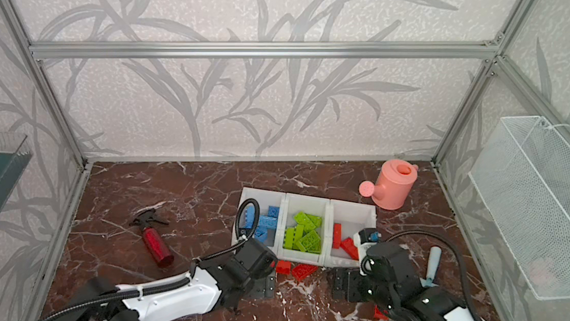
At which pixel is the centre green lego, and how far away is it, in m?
(311, 242), 0.982 m
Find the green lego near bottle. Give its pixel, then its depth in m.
(289, 233), 1.017 m
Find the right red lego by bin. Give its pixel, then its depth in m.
(300, 272), 0.953 m
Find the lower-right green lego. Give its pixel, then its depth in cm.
(299, 244), 96.8 cm
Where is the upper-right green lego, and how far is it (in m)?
(302, 218), 1.058 m
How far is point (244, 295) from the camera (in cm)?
80.9
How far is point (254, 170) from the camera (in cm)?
120.8
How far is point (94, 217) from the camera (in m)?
1.09
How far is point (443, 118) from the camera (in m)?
1.16
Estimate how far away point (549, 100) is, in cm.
83.5
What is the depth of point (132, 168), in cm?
121.9
